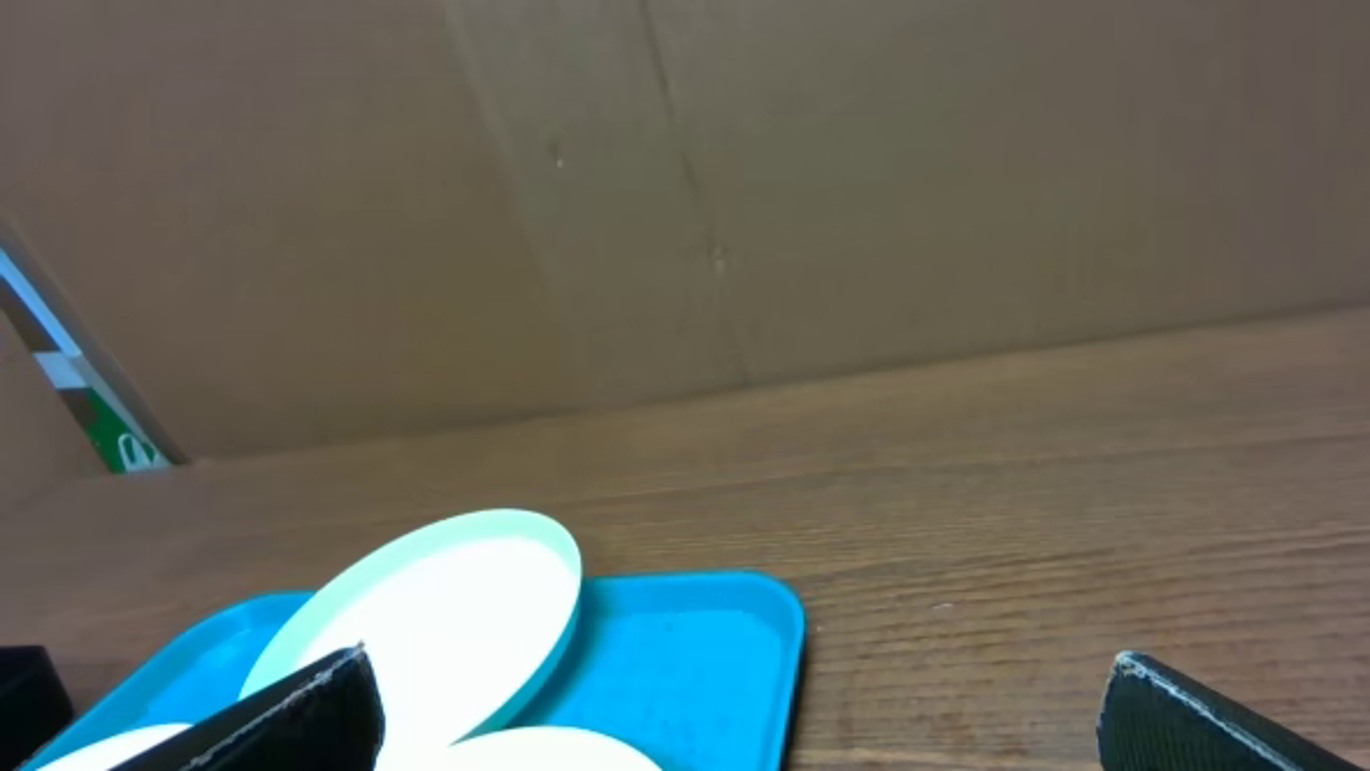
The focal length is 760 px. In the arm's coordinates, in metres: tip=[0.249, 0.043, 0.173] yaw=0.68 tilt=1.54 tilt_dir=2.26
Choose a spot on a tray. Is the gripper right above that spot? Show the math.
Tray: at (679, 669)
Spot straight below the gripper: below the image
Error right in the image ≈ -0.075 m
Error up in the image ≈ 0.203 m
Image right, in the arm's axes = (cos(yaw), sin(yaw)) = (cos(0.68), sin(0.68)) = (0.778, 0.629)
Image up, in the arm's axes = (-sin(yaw), cos(yaw)) = (-0.629, 0.778)
Move = error right × image right + error up × image up = -0.075 × (0.778, 0.629) + 0.203 × (-0.629, 0.778) = (-0.186, 0.111) m
New position = tip + move = (0.249, 0.043) + (-0.186, 0.111) = (0.063, 0.154) m
Length of the move = √((-0.186)² + 0.111²) = 0.217 m
Lined up (within 0.02 m)? 0.217 ≥ 0.02, so no
